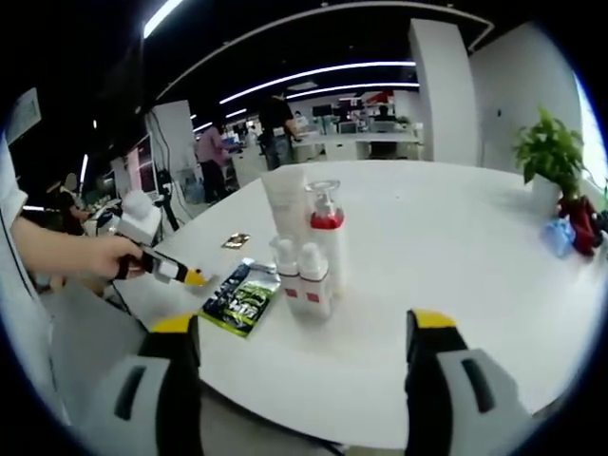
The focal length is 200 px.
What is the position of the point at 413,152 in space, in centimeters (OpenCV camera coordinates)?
(180.5, -121.3, 270.9)

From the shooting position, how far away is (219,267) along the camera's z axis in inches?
15.52

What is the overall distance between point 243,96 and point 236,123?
0.841 metres

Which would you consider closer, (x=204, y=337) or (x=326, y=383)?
(x=326, y=383)

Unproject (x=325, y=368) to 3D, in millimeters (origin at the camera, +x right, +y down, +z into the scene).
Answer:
(26, 161, 185)

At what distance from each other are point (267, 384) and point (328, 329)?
107mm

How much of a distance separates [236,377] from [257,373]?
1.16 inches

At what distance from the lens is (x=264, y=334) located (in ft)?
0.788

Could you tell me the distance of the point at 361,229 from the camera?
1.428 feet

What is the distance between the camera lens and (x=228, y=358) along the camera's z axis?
20.7 cm

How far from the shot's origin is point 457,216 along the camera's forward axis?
0.401 meters

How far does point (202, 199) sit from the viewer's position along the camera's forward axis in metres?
3.414

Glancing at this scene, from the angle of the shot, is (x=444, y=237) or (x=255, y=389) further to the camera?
(x=444, y=237)

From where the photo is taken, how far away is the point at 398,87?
385.5cm

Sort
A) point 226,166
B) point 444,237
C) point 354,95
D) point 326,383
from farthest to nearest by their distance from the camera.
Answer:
point 354,95 > point 226,166 > point 444,237 > point 326,383

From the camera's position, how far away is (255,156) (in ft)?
9.403

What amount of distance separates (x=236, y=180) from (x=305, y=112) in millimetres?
3002

